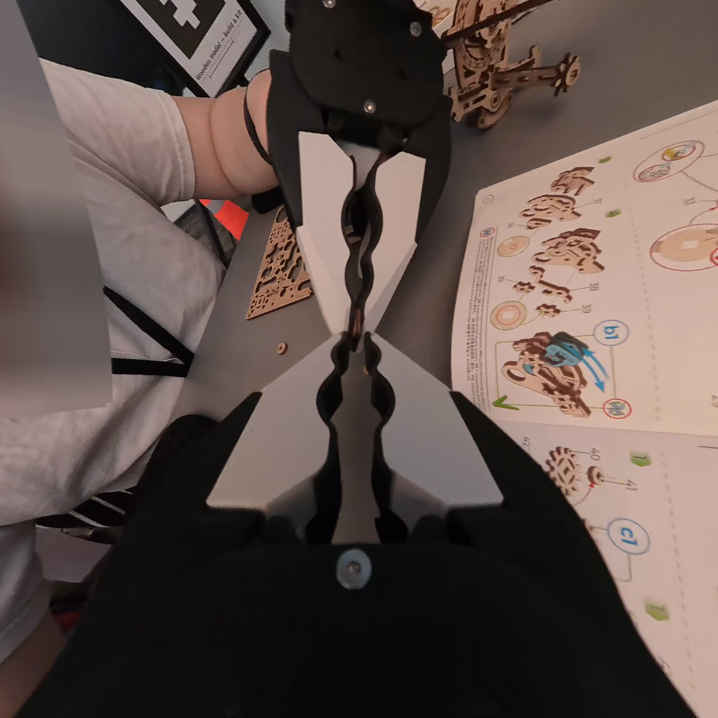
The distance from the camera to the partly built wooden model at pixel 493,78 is one hundred ninety-four millimetres.
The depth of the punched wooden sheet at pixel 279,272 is three hundred fourteen millimetres.
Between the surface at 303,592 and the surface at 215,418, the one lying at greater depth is the surface at 215,418.
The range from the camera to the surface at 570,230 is one hundred forty-two millimetres.
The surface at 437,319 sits one hundred seventy-nine millimetres from the camera.
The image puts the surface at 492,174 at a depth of one hundred ninety-six millimetres.
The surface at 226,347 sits three hundred twenty-seven millimetres from the camera.
